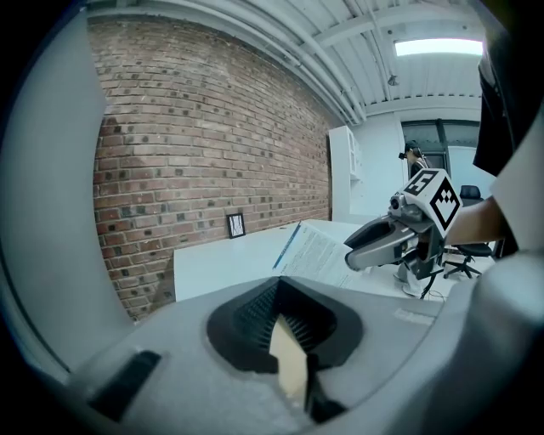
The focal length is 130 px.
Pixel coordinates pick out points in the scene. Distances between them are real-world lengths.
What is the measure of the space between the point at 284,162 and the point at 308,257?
41.55 inches

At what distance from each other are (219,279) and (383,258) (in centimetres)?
43.0

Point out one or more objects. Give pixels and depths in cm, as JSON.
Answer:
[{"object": "packet", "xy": [314, 251], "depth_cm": 17.4}]

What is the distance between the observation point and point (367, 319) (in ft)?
0.138

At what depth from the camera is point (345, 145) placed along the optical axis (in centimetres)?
141.8

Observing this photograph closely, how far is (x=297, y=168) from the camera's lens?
121.3 centimetres

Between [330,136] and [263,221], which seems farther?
[330,136]

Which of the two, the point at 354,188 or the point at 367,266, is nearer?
the point at 367,266

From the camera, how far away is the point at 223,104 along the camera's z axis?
0.657m

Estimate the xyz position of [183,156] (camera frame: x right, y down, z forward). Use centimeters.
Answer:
(-49.7, -31.7, 56.7)

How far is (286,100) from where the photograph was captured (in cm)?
103.0

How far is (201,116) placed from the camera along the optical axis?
0.589 metres

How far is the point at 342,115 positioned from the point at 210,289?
3.173m

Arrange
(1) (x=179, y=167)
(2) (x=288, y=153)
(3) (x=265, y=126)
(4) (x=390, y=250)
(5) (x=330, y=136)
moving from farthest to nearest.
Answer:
1. (5) (x=330, y=136)
2. (2) (x=288, y=153)
3. (3) (x=265, y=126)
4. (1) (x=179, y=167)
5. (4) (x=390, y=250)

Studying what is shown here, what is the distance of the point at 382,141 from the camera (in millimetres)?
1814

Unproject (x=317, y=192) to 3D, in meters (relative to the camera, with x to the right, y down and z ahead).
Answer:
(0.511, -0.283, 1.514)

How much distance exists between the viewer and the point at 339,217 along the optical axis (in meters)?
1.632

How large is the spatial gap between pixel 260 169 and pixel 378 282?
3.080 feet
